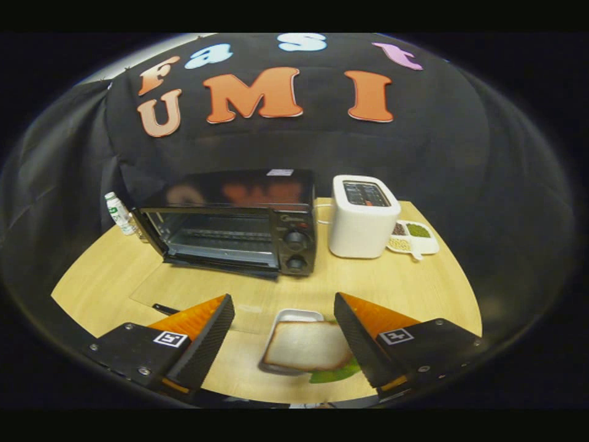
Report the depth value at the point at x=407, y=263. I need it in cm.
About 37.5cm from the camera.
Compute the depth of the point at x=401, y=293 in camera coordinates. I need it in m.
Around 0.313m.
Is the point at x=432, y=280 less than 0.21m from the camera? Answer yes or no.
No
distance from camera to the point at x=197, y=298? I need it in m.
The camera is 0.322m from the point at x=197, y=298.
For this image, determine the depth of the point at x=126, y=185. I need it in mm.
The depth is 973mm.
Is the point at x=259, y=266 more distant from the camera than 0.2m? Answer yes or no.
Yes
